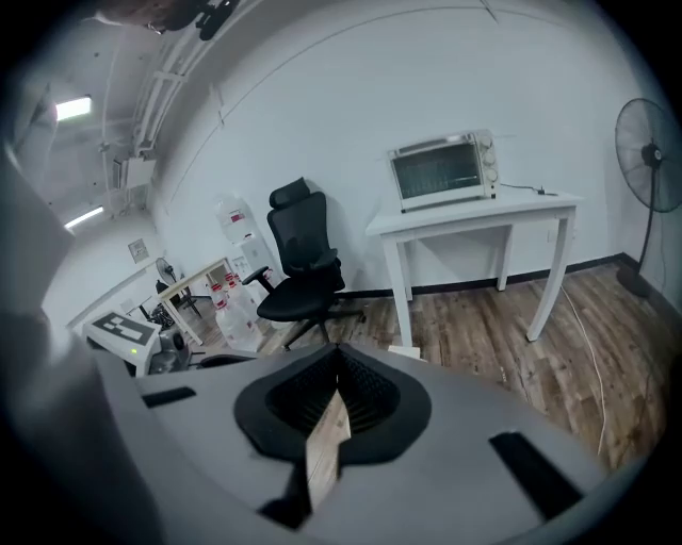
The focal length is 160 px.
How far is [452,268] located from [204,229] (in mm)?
3096

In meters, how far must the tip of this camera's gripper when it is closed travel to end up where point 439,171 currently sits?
0.699

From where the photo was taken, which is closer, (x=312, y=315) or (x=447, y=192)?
(x=447, y=192)

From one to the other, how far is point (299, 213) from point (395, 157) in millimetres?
836

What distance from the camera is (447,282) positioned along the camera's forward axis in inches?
46.19

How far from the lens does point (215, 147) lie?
1251 mm

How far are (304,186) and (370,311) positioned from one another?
3.700ft

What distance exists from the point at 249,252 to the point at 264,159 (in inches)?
34.81

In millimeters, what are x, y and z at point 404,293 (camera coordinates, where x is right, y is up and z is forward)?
(283, -93, 676)

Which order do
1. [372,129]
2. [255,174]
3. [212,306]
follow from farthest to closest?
[212,306] → [255,174] → [372,129]

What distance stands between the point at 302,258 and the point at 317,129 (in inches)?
38.79

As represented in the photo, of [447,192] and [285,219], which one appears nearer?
[447,192]

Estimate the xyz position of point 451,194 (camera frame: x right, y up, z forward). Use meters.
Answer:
(0.433, 0.302, 0.520)

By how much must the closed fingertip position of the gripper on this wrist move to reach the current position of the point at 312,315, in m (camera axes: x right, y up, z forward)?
(-0.141, -0.188, 0.760)

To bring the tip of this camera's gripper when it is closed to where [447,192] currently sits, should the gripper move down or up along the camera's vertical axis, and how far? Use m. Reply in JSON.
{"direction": "up", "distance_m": 0.363}

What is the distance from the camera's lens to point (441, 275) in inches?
45.89

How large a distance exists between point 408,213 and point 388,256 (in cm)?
20.9

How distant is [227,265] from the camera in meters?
2.111

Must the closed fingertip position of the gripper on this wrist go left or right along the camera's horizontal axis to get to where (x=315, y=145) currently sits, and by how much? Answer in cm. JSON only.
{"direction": "left", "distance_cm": 16.7}

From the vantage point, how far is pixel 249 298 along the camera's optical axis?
1.719 meters

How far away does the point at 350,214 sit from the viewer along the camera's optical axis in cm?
118.8

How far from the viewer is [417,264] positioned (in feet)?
3.925

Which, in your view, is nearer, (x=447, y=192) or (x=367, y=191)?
(x=447, y=192)

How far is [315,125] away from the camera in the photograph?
3.031 ft

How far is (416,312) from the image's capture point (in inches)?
45.41

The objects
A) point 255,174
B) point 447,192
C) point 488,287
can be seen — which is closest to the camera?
point 447,192

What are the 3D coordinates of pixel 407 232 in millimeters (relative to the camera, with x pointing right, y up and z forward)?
(242, 141, 543)
